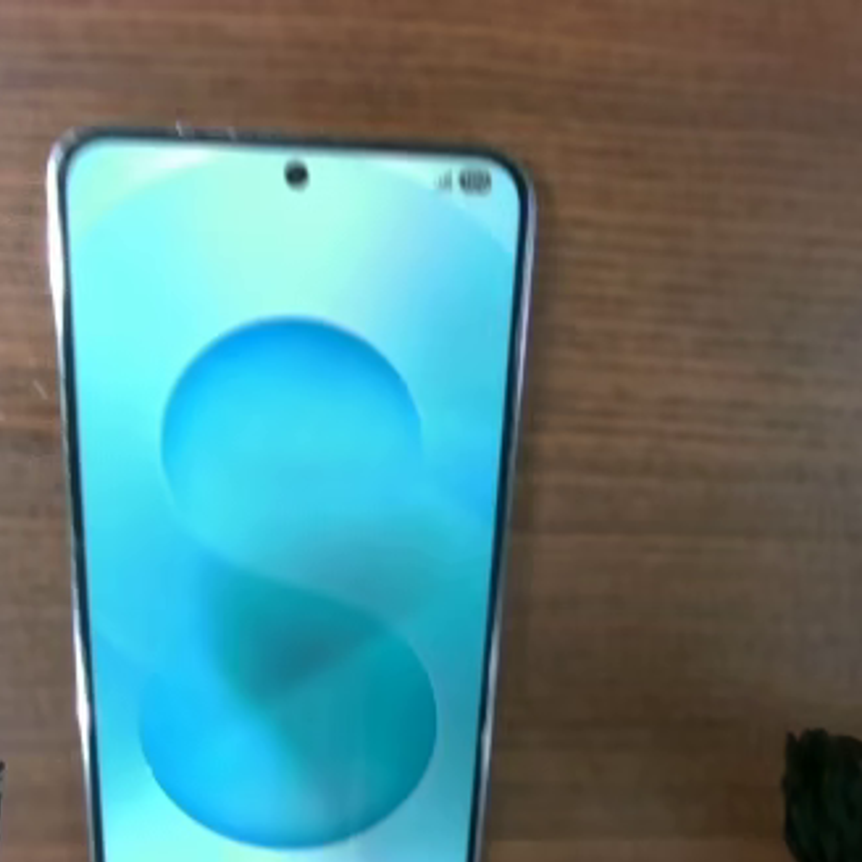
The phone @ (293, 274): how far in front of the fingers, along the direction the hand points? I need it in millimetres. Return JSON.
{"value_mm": 58}

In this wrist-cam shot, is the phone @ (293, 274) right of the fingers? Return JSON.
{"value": false}

